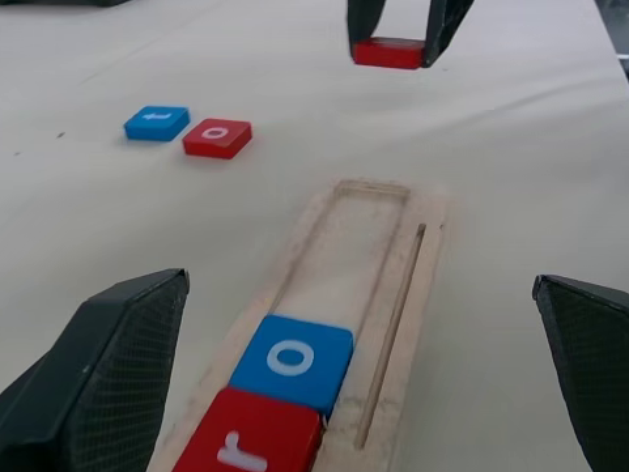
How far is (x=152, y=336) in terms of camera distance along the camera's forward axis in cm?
8.1

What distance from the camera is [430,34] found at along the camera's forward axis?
0.243 m

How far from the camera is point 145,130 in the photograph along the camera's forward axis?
0.978 feet

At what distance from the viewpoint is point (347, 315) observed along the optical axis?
16.9 centimetres

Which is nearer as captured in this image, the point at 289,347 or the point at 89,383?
the point at 89,383

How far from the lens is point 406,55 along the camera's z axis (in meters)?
0.251

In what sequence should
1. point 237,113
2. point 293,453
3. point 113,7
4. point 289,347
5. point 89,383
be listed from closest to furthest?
point 89,383
point 293,453
point 289,347
point 237,113
point 113,7

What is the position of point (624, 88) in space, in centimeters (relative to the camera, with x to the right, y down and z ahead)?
(19.4, -9.3, 32.1)

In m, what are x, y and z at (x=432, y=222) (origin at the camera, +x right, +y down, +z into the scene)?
(0.047, -0.005, 0.205)

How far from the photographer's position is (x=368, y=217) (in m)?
0.214

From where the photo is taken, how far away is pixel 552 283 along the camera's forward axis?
9.7cm

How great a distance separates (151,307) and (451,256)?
140 mm

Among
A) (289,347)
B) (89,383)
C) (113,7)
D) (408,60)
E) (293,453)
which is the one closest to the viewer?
(89,383)

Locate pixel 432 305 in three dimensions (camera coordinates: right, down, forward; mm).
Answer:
(41, 24, 177)

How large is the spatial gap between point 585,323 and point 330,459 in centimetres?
7.1

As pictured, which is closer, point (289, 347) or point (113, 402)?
point (113, 402)

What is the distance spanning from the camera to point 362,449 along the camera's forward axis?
127mm

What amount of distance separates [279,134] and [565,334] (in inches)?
8.95

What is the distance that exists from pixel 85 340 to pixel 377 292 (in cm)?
11.9

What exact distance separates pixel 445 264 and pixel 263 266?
2.72 inches

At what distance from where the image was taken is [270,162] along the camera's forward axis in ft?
0.882

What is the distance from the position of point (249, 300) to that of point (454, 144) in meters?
0.145

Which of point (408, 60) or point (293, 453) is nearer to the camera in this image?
point (293, 453)
